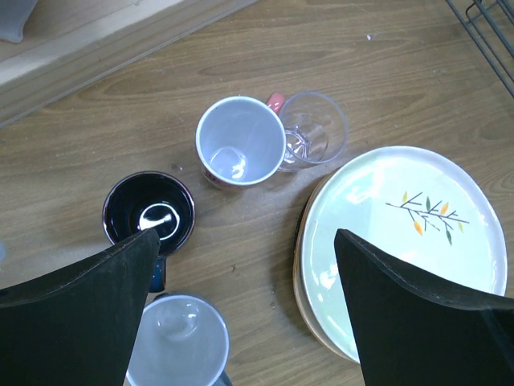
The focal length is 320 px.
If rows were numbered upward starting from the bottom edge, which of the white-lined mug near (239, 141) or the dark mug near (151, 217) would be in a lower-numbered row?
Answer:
the dark mug
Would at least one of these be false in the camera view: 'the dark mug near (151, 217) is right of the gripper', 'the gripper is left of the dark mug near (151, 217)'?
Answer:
yes
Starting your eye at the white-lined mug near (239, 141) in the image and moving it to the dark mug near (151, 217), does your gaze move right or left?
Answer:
left
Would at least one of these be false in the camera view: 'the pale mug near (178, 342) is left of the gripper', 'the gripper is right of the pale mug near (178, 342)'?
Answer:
no
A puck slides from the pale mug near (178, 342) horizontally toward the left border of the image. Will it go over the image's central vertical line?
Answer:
no
